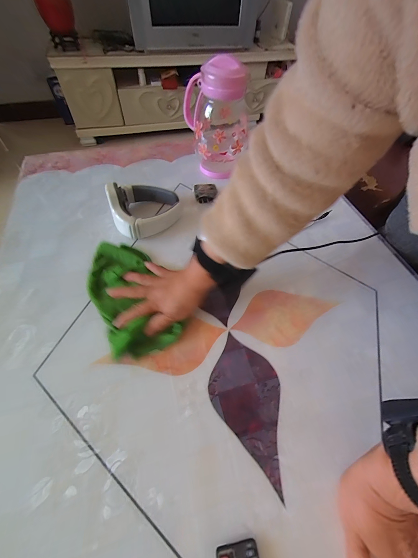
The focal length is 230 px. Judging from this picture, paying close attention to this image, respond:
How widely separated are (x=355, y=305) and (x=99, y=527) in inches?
19.18

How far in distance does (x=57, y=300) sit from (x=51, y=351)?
0.10 m

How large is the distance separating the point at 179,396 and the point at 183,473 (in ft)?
0.28

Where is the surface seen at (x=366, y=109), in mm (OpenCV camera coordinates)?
(117, -126, 172)

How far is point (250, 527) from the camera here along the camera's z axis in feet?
0.86

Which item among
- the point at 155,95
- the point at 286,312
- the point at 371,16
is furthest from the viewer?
the point at 155,95

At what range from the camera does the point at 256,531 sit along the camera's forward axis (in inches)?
10.20

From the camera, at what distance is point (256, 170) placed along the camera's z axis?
0.797ft

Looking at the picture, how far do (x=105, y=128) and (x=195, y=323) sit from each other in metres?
1.56

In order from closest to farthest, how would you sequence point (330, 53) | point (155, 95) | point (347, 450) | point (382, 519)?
point (330, 53) → point (382, 519) → point (347, 450) → point (155, 95)

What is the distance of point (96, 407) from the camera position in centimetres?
32.1

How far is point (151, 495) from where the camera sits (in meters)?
0.27

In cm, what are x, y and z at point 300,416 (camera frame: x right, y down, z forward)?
(12.8, 19.3, 32.4)

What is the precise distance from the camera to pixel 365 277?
18.33 inches

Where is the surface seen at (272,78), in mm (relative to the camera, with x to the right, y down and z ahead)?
(436, -1367, 1582)

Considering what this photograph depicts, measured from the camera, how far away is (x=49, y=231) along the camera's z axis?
0.50 metres

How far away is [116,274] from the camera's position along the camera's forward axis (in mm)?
418

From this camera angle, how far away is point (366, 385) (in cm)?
34.9

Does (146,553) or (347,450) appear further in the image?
(347,450)

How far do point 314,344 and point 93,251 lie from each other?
0.46 m

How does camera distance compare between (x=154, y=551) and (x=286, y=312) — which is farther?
(x=286, y=312)

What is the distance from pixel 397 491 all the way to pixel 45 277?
0.58 m

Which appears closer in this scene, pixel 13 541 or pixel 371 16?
pixel 371 16
